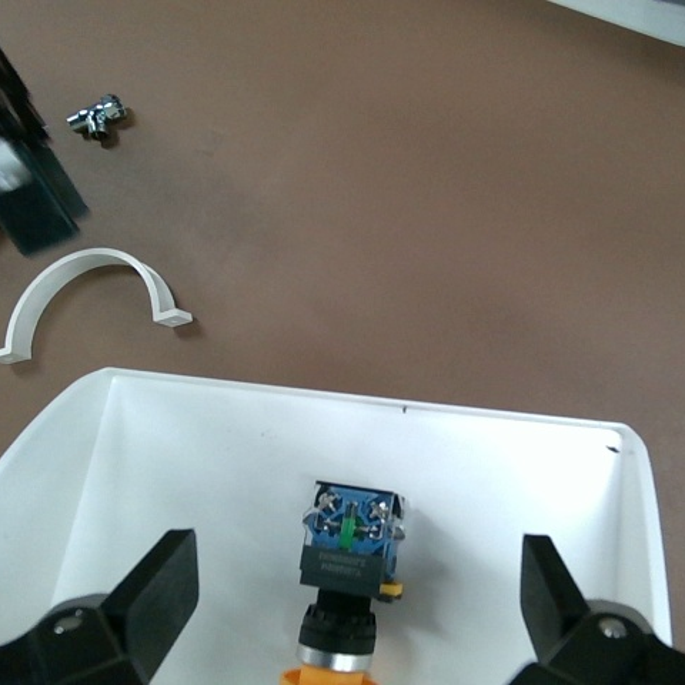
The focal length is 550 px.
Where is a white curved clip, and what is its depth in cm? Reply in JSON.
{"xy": [64, 270], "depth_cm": 54.3}
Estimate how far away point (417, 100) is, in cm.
53.5
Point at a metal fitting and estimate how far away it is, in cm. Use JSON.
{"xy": [90, 122], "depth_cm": 57.8}
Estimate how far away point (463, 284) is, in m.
0.482
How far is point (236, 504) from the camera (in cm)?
25.7
